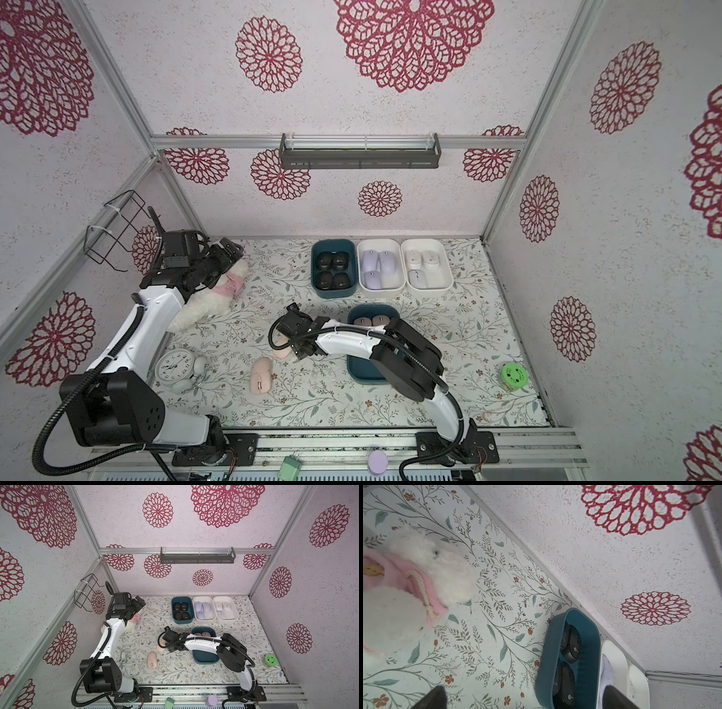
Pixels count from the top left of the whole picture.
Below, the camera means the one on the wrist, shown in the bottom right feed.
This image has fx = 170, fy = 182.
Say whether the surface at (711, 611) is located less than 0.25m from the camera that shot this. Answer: No
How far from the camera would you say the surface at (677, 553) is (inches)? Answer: About 15.8in
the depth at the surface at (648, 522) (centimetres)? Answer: About 36.7cm
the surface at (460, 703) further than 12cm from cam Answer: Yes
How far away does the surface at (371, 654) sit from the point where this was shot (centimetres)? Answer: About 15.1cm
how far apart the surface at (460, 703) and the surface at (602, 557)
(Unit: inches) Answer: About 17.7in
